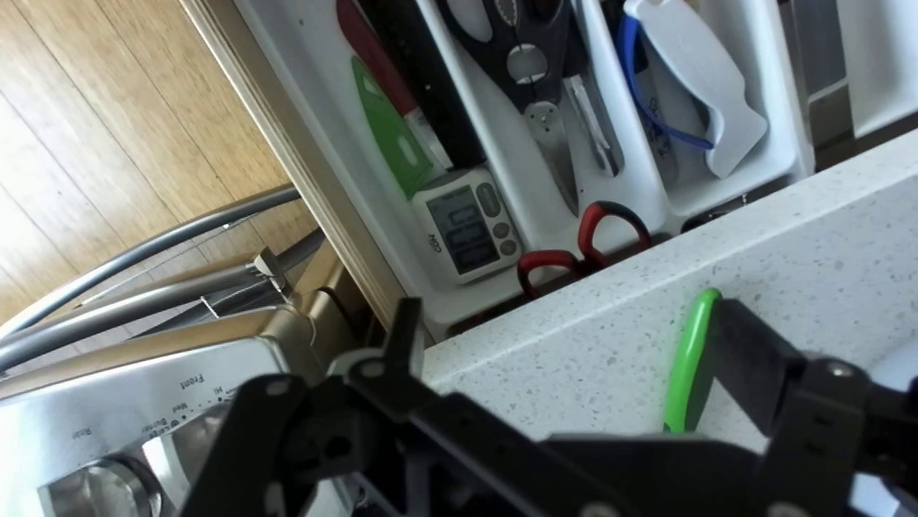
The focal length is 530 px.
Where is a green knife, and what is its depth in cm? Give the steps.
Pixel: (409, 164)
Endpoints: (352, 65), (421, 185)
Size in pixels = sqrt((421 - 352)**2 + (185 - 65)**2) = 138 px
Actual size ~ 9.4 cm
Depth = focal length * actual size / size in pixels = 530 * 9.4 / 138 = 36.1 cm
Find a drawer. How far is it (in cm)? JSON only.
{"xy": [278, 45], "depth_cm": 32.1}
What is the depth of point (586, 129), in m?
0.377
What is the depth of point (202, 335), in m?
0.279
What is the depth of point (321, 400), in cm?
11.2
